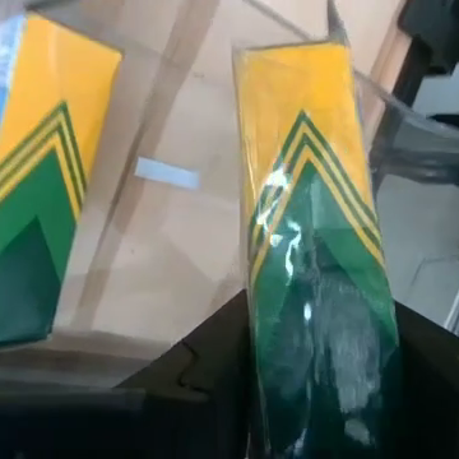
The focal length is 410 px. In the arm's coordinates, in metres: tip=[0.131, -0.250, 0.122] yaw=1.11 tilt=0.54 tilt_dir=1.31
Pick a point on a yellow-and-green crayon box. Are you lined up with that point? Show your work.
Yellow-and-green crayon box: at (310, 281)
Going straight down, the gripper lands at: (167, 216)
Error right in the image ≈ -0.019 m (measured in the arm's xy plane; from this camera angle, the point appears right of the landing spot)
Error up in the image ≈ 0.018 m (measured in the arm's xy plane; from this camera angle, the point appears below the landing spot)
Image right, in the arm's axes = (cos(yaw), sin(yaw)) = (cos(1.11), sin(1.11)) = (0.445, 0.896)
Image up, in the arm's axes = (-sin(yaw), cos(yaw)) = (-0.896, 0.445)
Move = error right × image right + error up × image up = -0.019 × (0.445, 0.896) + 0.018 × (-0.896, 0.445) = (-0.025, -0.009) m
Goal = tip + move = (0.131, -0.250) + (-0.025, -0.009) = (0.106, -0.259) m
Length of the move = √((-0.025)² + (-0.009)²) = 0.027 m
Lined up (within 0.02 m)? 0.027 ≥ 0.02, so no
